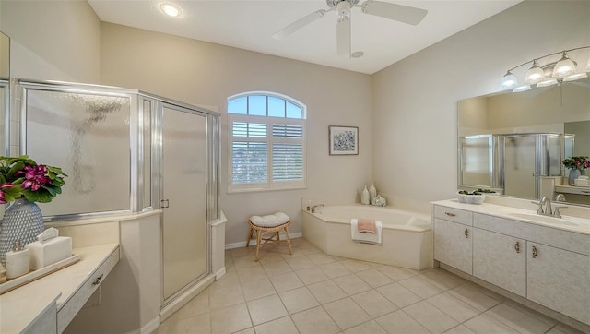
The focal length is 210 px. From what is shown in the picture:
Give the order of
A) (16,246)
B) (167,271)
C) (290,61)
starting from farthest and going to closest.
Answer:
1. (290,61)
2. (167,271)
3. (16,246)

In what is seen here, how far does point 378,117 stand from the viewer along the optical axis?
13.0 ft

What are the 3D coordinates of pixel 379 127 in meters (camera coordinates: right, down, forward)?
(1.61, -0.75, 3.95)

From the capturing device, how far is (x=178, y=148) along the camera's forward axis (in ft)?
6.55

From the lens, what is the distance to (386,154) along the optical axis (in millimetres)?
3803

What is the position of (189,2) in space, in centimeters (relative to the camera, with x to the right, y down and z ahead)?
(-112, -175, 220)

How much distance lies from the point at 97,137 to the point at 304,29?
2474mm

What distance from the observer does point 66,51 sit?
6.29 feet

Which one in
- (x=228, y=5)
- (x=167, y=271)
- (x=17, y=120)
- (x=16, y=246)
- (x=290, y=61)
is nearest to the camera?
(x=16, y=246)

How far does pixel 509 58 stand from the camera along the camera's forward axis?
2271mm

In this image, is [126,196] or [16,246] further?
[126,196]

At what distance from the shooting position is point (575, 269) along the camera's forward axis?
154 cm

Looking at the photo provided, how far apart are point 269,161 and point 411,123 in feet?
7.85

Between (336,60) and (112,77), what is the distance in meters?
3.21

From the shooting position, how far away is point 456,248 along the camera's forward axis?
2.30 metres

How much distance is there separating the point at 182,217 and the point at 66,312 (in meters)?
1.09

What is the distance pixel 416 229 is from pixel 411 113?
1866mm

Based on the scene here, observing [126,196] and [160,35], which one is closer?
[126,196]

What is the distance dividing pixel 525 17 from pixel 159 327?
4.52m

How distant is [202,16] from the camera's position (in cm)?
242

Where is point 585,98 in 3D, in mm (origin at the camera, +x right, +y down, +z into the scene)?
(2574, -608, 1826)

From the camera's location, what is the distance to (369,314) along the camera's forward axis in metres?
1.79

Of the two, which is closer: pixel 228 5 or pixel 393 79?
pixel 228 5
